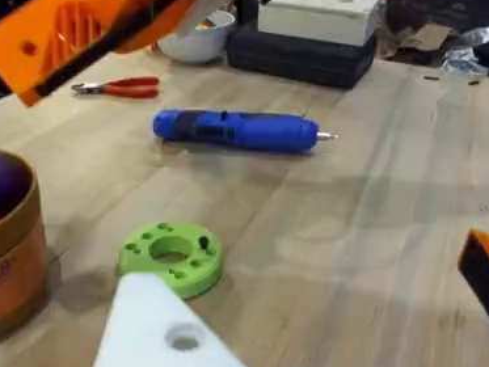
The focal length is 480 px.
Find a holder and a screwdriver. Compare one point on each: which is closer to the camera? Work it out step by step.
Holder: pixel (138, 260), depth ≈ 39.6 cm
Screwdriver: pixel (236, 129), depth ≈ 57.8 cm
Compare the depths: 39.6 < 57.8
Closer to the camera: holder
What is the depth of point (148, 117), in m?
0.672
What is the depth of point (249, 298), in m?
0.395
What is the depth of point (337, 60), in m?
0.762
